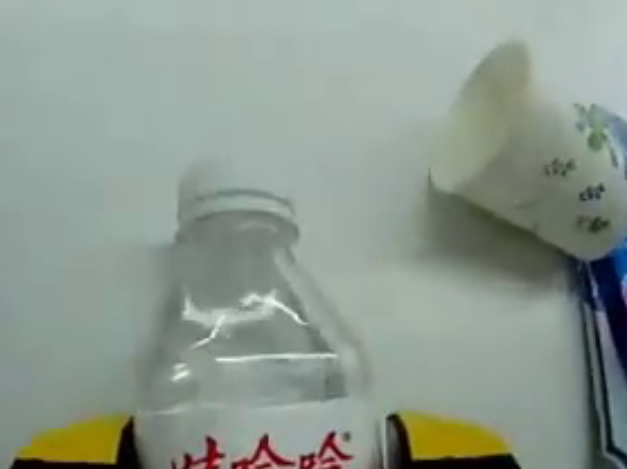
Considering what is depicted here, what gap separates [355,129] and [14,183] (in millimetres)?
139

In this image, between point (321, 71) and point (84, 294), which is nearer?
point (84, 294)

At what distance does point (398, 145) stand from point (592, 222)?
3.53 inches

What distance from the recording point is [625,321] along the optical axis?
176mm

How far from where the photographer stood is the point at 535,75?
15.0 centimetres

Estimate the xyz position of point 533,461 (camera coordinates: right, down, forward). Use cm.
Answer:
(8.8, 8.9, 15.8)

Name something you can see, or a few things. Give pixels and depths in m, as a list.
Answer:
- white desk [68,55]: 0.175 m
- tipped paper cup [535,156]: 0.142 m

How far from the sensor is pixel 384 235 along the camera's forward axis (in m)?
0.182

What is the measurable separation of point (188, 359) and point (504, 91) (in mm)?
141

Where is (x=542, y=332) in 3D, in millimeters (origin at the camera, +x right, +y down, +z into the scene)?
(99, 42, 186)

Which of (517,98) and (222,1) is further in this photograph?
(222,1)

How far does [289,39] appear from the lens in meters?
0.217

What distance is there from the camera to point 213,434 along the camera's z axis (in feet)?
0.269

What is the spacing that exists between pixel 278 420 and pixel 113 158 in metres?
0.119

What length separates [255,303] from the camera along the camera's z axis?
10.4cm

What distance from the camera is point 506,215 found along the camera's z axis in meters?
0.166

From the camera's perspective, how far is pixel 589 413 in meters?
0.175
